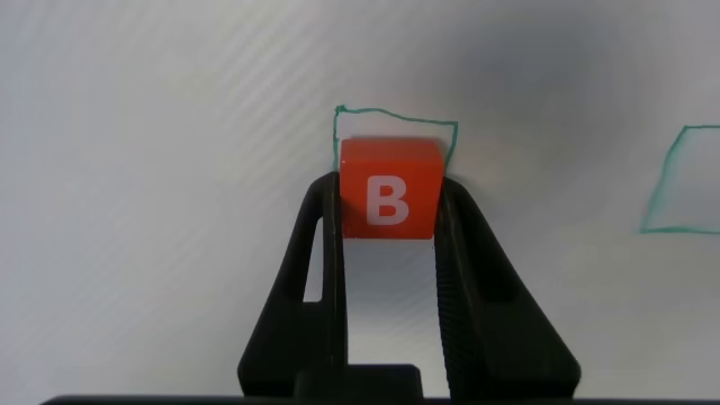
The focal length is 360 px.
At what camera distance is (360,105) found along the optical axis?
0.117m

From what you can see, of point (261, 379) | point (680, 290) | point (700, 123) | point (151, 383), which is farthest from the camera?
point (151, 383)

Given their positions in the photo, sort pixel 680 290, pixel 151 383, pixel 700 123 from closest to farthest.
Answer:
pixel 700 123 → pixel 680 290 → pixel 151 383

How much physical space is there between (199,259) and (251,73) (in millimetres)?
78

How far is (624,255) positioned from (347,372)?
0.127 m

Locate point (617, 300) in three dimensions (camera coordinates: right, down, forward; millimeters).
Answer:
(106, 40, 144)

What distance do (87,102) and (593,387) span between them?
0.238 meters

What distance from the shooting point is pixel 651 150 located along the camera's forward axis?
0.384ft

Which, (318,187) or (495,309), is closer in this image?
(495,309)

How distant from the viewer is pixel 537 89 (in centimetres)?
11.1

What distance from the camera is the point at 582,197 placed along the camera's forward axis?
12.6 centimetres

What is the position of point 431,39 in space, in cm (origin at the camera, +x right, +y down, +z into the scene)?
(2.3, -4.8, 10.7)

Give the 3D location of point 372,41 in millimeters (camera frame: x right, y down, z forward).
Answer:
(6, -48, 108)

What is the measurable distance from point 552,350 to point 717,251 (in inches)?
4.60

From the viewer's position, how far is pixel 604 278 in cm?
14.0

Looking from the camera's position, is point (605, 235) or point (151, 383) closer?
point (605, 235)

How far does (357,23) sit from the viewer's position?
0.348ft

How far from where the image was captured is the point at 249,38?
0.110m

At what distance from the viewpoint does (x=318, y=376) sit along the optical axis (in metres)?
0.061

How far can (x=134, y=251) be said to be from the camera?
0.148 meters

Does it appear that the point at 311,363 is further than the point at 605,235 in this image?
No

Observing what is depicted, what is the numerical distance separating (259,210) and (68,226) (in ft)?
0.264
